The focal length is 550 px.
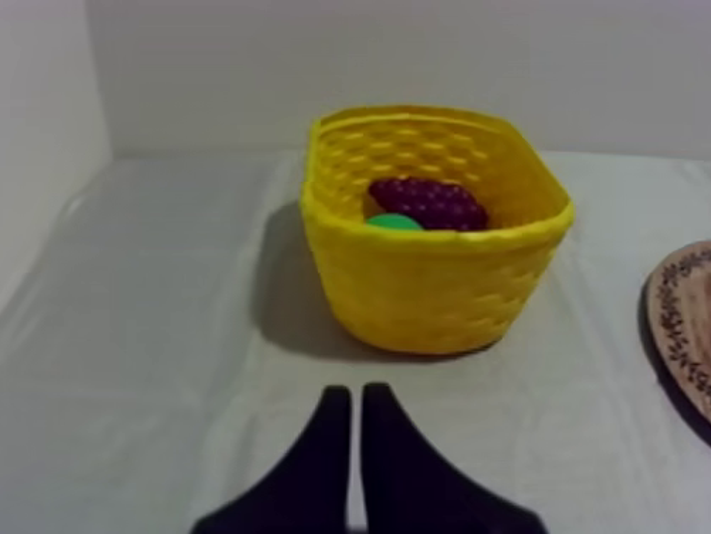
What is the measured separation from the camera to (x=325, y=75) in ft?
2.109

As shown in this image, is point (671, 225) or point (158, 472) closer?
point (158, 472)

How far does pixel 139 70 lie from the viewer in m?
0.632

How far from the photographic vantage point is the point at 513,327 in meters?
0.407

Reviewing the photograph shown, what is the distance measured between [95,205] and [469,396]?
0.488 metres

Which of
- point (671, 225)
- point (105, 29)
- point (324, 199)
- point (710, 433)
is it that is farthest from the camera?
point (105, 29)

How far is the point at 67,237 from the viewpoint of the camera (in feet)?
1.813

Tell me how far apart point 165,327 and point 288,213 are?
18.8cm

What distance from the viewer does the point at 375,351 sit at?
1.288 ft

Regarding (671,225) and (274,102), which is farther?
(274,102)

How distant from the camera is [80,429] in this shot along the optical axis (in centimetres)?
34.0

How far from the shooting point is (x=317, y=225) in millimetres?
344

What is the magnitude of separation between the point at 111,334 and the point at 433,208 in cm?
29.5

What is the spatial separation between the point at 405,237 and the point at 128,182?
0.459 meters

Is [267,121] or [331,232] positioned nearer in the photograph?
[331,232]

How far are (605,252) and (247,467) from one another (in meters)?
0.373

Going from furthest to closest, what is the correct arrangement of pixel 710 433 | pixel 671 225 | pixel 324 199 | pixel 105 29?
pixel 105 29 → pixel 671 225 → pixel 324 199 → pixel 710 433

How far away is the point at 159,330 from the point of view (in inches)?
16.68

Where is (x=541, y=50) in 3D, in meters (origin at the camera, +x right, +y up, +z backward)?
(0.231, 0.268, -0.615)

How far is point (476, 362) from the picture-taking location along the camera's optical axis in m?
0.380

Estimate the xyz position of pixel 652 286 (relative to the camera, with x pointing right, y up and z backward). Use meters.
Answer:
(0.257, -0.016, -0.426)

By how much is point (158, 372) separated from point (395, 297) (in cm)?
18.4

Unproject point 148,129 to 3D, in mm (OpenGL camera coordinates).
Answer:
(-274, 183, -678)
